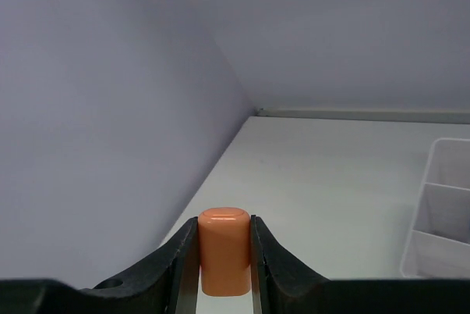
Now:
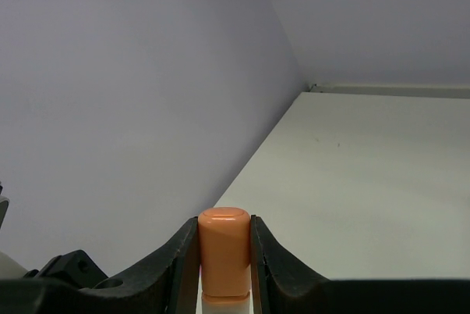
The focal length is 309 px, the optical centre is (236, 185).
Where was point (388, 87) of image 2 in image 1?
[322, 111]
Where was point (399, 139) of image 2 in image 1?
[330, 157]
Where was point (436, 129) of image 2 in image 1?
[358, 147]
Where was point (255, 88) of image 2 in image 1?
[204, 117]
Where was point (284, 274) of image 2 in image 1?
on the gripper
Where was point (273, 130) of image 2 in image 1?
[226, 153]
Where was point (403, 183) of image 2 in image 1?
[332, 197]
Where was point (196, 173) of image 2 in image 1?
[153, 198]
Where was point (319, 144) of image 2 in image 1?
[265, 164]
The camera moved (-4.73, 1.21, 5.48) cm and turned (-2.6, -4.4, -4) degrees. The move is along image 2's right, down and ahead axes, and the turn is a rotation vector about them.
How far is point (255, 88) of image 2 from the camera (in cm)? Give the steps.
Match in image 1: (204, 117)
Lens distortion: small
With the camera's turn undone = (204, 117) rotated by (2.6, 4.4, 4) degrees = (233, 101)
Shift in x = 233 - 255 = -22 px
Pixels from centre = 233 - 236 = -3 px
Depth = (focal length · move right - pixels from centre · move ahead) / shift = (309 · (-4.73) - (-3) · 5.48) / (-22) = (-1461.57 - (-16.44)) / (-22) = -1445.13 / (-22) = 65.7 cm
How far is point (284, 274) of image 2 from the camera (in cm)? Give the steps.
Match in image 1: it moves with the camera, so can't triangulate
Depth by eye ≈ 8.2 cm
